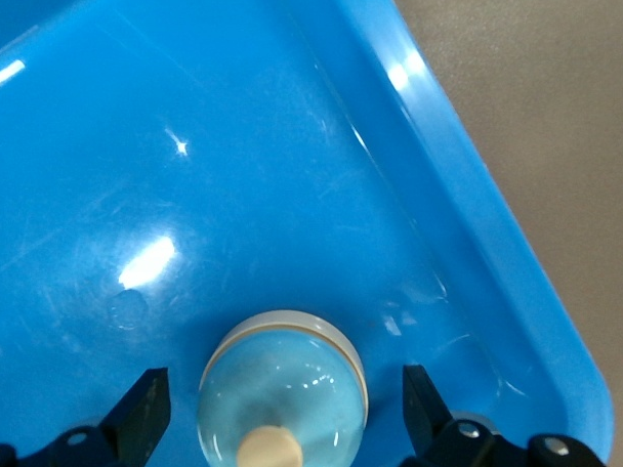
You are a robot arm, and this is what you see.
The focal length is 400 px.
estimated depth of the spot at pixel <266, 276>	155 mm
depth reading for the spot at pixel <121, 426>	114 mm
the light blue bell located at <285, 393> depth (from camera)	124 mm
